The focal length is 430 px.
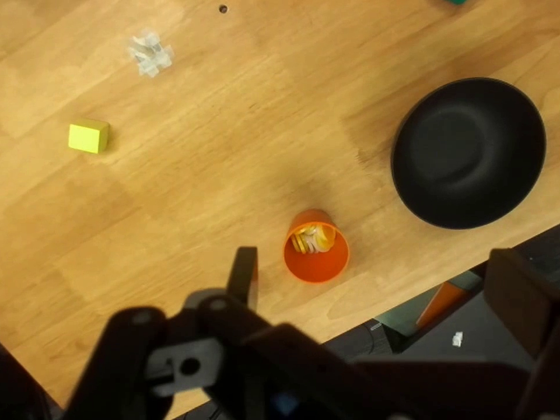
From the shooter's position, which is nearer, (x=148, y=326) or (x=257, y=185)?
(x=148, y=326)

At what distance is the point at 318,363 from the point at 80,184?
21.32 inches

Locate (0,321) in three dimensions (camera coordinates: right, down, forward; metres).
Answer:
(-0.397, 0.158, 0.617)

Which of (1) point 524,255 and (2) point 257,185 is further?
(1) point 524,255

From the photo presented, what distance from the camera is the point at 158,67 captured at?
1.676 feet

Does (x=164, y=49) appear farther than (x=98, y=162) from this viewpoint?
No

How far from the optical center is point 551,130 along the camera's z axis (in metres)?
0.527

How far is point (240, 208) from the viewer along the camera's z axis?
0.564m

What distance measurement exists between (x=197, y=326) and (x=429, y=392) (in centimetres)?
5.9

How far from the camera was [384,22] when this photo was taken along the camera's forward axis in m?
0.491

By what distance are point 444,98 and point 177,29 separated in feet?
1.057

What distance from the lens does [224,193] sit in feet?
1.831

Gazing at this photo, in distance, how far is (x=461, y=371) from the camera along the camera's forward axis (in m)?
0.091

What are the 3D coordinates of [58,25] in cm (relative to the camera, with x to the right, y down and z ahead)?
(-25.4, -21.2, 49.7)

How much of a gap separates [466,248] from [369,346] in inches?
44.37

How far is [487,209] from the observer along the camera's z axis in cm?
50.9

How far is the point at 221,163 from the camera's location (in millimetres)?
546

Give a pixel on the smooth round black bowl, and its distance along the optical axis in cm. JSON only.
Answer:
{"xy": [498, 175], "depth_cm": 52.2}
